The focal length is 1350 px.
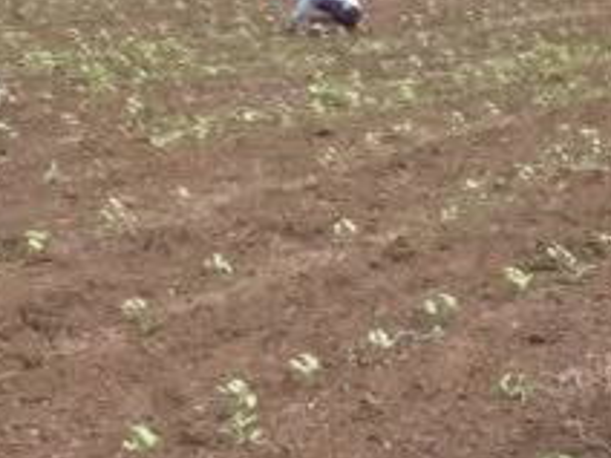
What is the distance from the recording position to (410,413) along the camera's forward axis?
5.34 m

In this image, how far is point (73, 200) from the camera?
8.55 m

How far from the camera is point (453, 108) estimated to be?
11310mm

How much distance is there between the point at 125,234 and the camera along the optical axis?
777 centimetres

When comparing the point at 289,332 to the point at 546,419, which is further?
the point at 289,332

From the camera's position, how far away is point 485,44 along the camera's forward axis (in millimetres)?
15182

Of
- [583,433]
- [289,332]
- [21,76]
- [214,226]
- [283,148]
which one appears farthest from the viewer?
[21,76]

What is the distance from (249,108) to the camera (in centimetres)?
1125

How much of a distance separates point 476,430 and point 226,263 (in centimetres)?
234

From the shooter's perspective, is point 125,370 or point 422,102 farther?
point 422,102

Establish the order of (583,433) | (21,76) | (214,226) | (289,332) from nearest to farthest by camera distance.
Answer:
(583,433) → (289,332) → (214,226) → (21,76)

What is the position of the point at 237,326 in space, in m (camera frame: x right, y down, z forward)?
(-0.31, 0.46, 6.33)

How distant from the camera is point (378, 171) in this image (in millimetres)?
9174

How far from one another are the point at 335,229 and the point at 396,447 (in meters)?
2.88

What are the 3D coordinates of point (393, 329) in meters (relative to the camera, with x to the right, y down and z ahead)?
(0.41, 0.47, 6.26)

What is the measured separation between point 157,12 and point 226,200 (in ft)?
34.0

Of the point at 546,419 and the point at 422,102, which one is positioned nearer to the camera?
the point at 546,419

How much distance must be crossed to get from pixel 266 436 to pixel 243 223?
2930 mm

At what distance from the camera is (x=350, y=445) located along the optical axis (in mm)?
5083

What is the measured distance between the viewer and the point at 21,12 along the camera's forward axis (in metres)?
18.3

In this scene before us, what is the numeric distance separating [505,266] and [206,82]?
598cm

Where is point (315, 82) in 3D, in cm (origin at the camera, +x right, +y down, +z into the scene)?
(11, -133, 1252)

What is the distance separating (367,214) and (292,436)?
314cm
